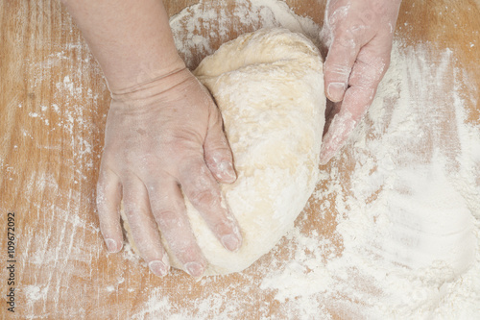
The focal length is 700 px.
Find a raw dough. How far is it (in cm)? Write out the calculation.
Location: (264, 138)
Opposite edges: (243, 269), (279, 29)
Apparent size = √((279 − 243)² + (269 − 29)²) = 243 px
Physical size ≈ 22.5 cm
Distance = focal length × physical size / apparent size = 700 × 22.5 / 243 = 64.8 cm
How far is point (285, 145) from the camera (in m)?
0.635
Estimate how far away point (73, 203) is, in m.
0.691
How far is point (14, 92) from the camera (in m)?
0.728
